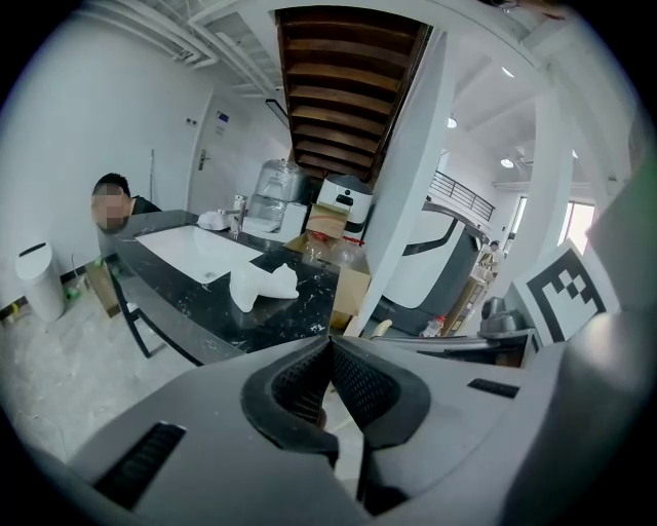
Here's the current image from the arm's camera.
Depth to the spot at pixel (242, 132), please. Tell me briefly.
It's about 2.22 m away.
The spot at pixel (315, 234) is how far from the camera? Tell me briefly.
Somewhere near 1.28 m.
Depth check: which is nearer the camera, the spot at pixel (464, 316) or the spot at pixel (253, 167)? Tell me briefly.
The spot at pixel (464, 316).
